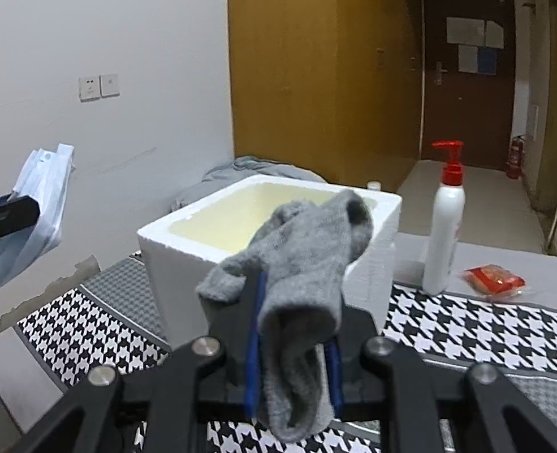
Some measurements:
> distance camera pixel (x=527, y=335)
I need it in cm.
32.5 centimeters or so.
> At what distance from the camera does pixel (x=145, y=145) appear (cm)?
130.4 centimeters, roughly.
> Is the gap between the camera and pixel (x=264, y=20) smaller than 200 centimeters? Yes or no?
yes
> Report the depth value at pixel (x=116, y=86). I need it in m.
Maybe 1.115 meters.
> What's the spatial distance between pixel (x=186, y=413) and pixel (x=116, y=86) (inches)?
52.3 inches or so.
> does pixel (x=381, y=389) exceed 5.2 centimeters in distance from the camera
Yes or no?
yes
